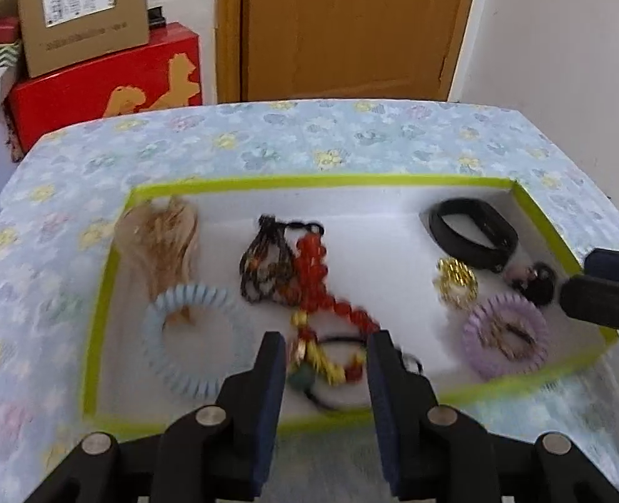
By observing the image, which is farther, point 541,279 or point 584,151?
point 584,151

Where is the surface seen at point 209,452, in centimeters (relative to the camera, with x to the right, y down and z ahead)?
(-2.1, 4.2, 7.1)

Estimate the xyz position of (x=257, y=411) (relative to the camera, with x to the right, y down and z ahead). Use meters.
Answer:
(-0.012, 0.036, 0.082)

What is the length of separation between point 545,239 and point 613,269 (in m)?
0.092

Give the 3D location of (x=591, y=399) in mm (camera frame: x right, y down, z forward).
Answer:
(169, 91, 174)

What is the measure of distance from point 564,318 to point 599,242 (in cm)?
12.2

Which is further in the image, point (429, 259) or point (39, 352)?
point (429, 259)

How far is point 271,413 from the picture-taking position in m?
0.089

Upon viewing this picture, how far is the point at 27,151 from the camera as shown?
58.3 cm

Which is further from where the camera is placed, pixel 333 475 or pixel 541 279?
pixel 541 279

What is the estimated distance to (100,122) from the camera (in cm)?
34.7

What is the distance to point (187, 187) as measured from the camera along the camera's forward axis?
0.233 metres

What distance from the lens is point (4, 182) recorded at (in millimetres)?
524

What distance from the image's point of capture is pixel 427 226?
0.264m

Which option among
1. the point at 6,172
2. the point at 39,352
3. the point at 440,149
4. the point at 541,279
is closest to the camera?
the point at 39,352

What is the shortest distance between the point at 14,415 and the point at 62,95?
2.077 ft

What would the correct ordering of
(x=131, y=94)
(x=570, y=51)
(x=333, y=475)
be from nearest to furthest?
(x=333, y=475) < (x=131, y=94) < (x=570, y=51)

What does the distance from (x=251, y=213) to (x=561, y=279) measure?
0.703 feet

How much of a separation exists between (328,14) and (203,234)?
0.898m

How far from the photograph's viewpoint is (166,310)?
0.542ft

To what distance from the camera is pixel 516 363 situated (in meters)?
0.190

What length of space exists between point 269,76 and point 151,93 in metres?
0.362

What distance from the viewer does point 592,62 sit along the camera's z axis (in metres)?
0.834
